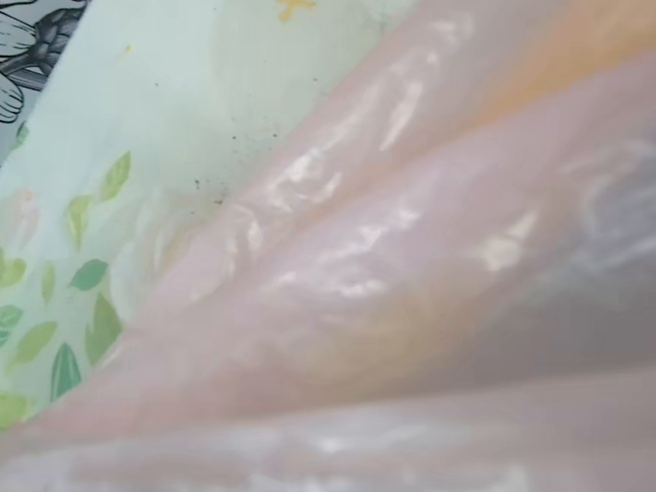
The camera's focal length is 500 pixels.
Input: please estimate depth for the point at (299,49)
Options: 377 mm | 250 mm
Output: 250 mm
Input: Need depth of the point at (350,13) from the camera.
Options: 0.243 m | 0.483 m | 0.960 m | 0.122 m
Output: 0.243 m
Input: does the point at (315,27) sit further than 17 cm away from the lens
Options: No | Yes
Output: Yes
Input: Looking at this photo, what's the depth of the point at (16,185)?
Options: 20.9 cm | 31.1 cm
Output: 31.1 cm
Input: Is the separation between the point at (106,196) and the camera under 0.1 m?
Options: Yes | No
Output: No
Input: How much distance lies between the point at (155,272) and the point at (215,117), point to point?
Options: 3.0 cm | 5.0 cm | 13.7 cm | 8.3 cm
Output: 8.3 cm
